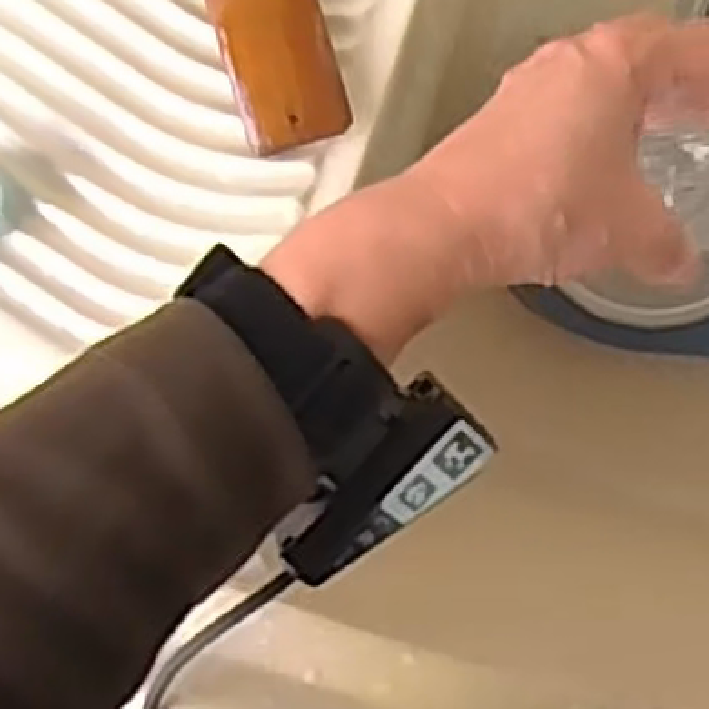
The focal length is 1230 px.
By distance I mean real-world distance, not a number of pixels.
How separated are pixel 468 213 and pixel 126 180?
0.527ft

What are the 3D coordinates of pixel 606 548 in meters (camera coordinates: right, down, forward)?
(0.133, 0.102, 0.655)

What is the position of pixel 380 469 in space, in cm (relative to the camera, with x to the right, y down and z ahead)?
(0.8, 3.4, 36.7)

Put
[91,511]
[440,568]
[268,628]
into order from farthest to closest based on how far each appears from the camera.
[440,568]
[268,628]
[91,511]

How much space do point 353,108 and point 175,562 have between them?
19.4 cm

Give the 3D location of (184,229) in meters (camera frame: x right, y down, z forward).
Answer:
(-0.062, -0.046, 0.451)

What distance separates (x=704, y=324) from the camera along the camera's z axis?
58.6 centimetres

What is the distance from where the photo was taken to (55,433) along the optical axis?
311 millimetres

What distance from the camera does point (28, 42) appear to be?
1.463ft

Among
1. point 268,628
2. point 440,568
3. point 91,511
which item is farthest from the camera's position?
point 440,568

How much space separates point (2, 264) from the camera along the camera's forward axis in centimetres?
44.8

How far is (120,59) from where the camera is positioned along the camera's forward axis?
0.447 m

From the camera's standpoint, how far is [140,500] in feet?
1.017

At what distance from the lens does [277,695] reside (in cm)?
44.4

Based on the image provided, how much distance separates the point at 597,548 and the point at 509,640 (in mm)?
87

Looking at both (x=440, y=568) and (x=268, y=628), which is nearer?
(x=268, y=628)

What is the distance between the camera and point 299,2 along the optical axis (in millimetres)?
436

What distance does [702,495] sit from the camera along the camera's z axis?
2.223 feet

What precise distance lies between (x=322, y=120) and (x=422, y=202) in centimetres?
11.3

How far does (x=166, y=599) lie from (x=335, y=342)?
3.08 inches

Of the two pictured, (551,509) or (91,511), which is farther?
(551,509)

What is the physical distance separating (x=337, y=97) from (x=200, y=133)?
2.02 inches

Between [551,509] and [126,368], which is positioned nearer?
[126,368]
